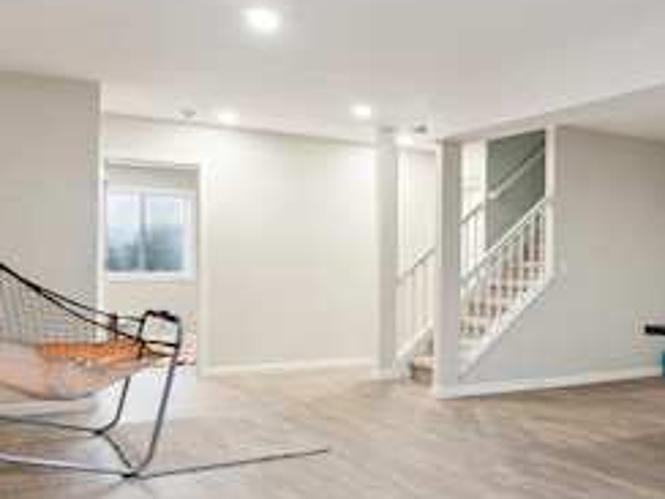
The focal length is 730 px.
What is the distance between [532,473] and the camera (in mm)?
4001

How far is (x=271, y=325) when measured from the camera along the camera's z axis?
842cm

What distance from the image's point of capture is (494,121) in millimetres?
5739

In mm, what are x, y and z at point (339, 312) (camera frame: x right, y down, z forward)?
(162, 723, 8664)

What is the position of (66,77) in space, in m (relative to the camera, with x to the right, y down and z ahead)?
(-1.87, -1.29, 6.48)

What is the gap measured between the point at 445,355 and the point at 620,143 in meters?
2.93

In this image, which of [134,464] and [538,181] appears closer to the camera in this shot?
[134,464]

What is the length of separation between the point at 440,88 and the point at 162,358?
9.72 ft

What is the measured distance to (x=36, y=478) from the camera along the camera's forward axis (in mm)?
4612

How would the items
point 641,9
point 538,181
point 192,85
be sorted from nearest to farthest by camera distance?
1. point 641,9
2. point 192,85
3. point 538,181

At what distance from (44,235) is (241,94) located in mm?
1831

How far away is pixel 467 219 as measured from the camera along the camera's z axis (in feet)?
23.5

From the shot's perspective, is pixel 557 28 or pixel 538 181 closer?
pixel 557 28

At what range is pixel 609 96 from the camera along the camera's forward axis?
175 inches

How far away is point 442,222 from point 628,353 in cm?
252

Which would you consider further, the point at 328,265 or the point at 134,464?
the point at 328,265

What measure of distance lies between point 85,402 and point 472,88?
12.9 ft

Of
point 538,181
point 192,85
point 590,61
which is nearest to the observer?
point 590,61

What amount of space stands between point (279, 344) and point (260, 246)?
42.5 inches

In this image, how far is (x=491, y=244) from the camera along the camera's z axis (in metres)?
7.83

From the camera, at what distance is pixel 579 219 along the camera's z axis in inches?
275

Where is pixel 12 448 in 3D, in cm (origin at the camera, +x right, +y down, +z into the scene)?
(-189, 127, 535)

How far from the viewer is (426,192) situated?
9140 mm
